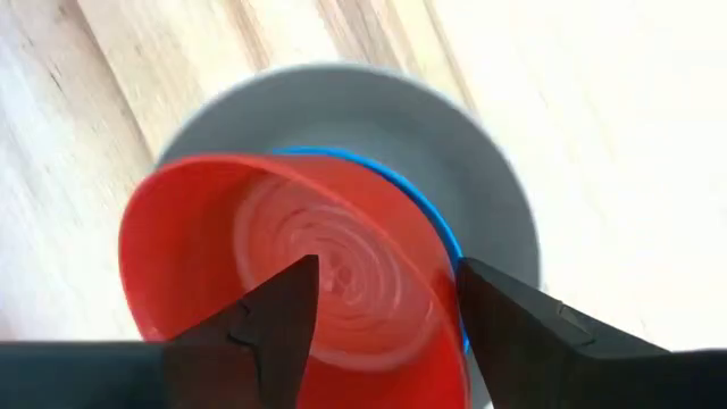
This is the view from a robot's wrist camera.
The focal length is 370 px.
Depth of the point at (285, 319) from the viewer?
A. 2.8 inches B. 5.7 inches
A
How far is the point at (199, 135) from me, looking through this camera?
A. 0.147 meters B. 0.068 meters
A
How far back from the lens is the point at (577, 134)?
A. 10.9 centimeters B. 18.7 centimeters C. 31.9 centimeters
B
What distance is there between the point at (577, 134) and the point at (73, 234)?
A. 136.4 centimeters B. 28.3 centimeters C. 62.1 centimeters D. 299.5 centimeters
B
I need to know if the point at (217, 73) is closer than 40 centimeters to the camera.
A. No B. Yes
B
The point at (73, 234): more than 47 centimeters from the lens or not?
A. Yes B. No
B
